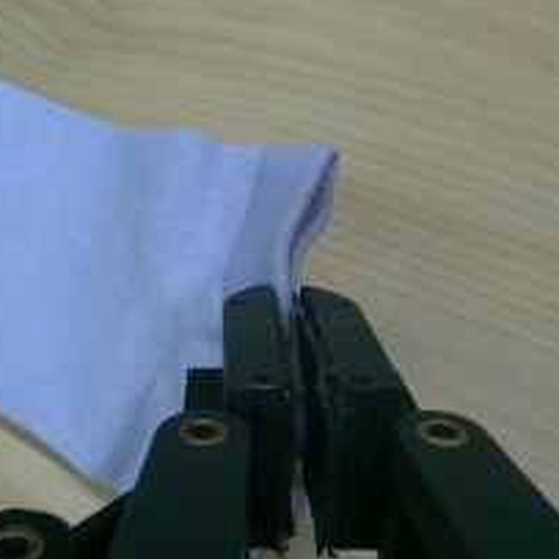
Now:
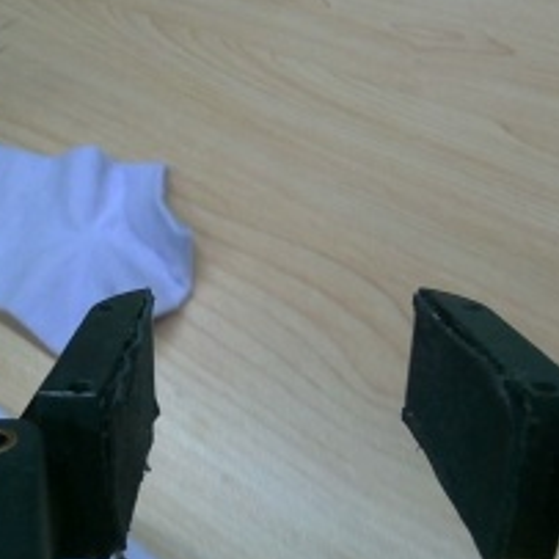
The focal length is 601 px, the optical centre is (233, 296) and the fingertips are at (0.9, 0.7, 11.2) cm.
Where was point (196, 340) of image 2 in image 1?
out of view
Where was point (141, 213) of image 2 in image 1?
out of view
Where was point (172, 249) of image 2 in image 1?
out of view
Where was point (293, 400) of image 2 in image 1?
[1, 60]
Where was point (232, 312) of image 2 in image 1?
out of view
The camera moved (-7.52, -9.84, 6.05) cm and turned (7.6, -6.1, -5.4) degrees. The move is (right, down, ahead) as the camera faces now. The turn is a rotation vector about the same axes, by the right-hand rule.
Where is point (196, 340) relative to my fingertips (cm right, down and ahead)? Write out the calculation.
Match in image 1: out of view, so can't triangulate
Depth: about 20.5 cm
Right of the camera = (x - centre x) * depth / focal length = (196 - 233) * 20.5 / 601 = -1.3 cm
Down from the camera = (y - centre y) * depth / focal length = (340 - 296) * 20.5 / 601 = 1.5 cm
From the fingertips = (right, down, depth) - fingertips = (-1.3, 1.5, 20.5) - (0.9, 0.7, 11.2) = (-2.2, 0.8, 9.3) cm
Between the fingers? no
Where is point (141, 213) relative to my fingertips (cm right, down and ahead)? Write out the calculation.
Match in image 1: out of view, so can't triangulate
Depth: about 23.4 cm
Right of the camera = (x - centre x) * depth / focal length = (141 - 233) * 23.4 / 601 = -3.6 cm
Down from the camera = (y - centre y) * depth / focal length = (213 - 296) * 23.4 / 601 = -3.2 cm
From the fingertips = (right, down, depth) - fingertips = (-3.6, -3.2, 23.4) - (0.9, 0.7, 11.2) = (-4.5, -3.9, 12.2) cm
Between the fingers? no
